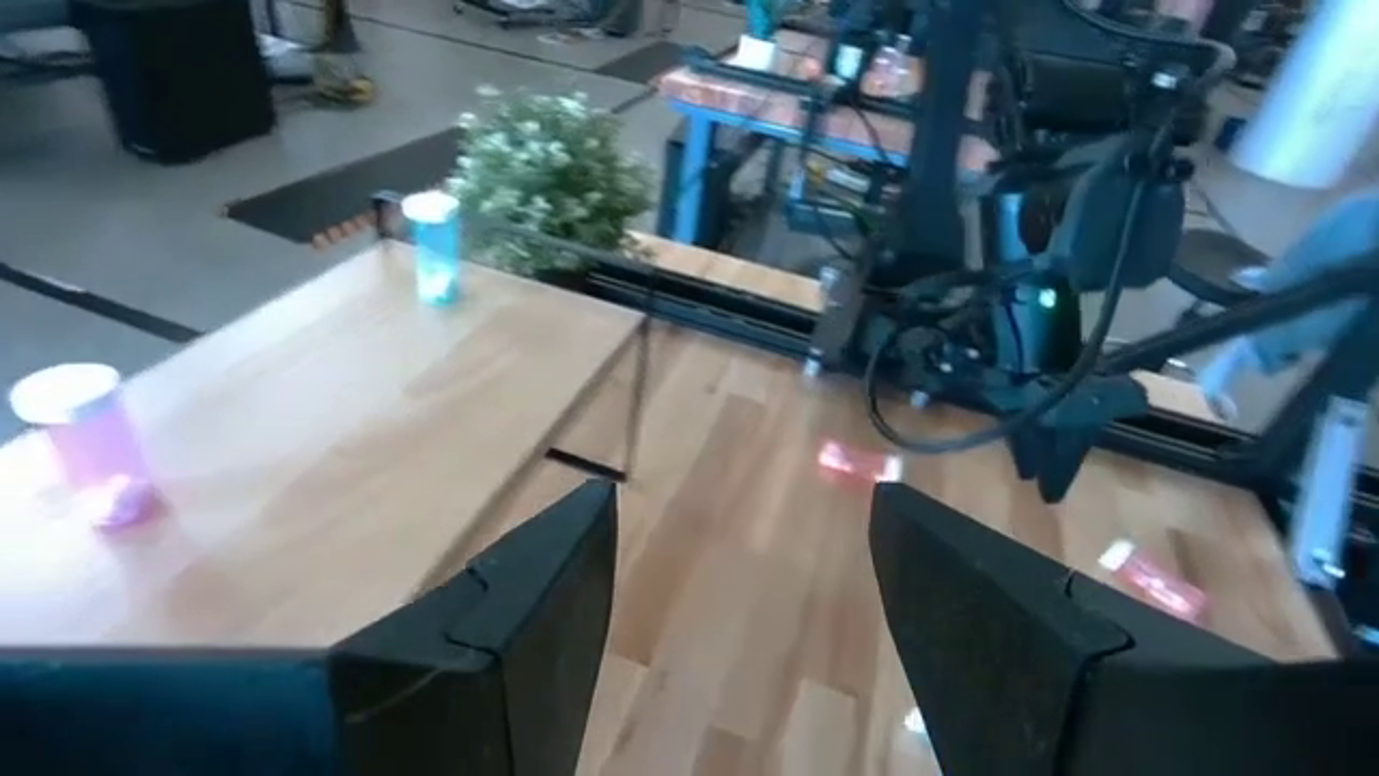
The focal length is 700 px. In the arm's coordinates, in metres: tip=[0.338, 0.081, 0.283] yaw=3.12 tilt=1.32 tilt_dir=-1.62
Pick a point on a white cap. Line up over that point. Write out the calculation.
White cap: at (50, 397)
Going straight down, the gripper lands: below the picture
Offset right in the picture ≈ -0.218 m
Offset up in the picture ≈ 0.110 m
Picture right, in the arm's axes = (cos(yaw), sin(yaw)) = (cos(3.12), sin(3.12)) = (-1.000, 0.022)
Picture up, in the arm's axes = (-sin(yaw), cos(yaw)) = (-0.022, -1.000)
Move = offset right × picture right + offset up × picture up = -0.218 × (-1.000, 0.022) + 0.110 × (-0.022, -1.000) = (0.216, -0.115) m
Target = tip + move = (0.338, 0.081) + (0.216, -0.115) = (0.554, -0.034) m
Distance to move = √(0.216² + (-0.115)²) = 0.245 m
Already lined up (within 0.02 m)? 0.245 ≥ 0.02, so no
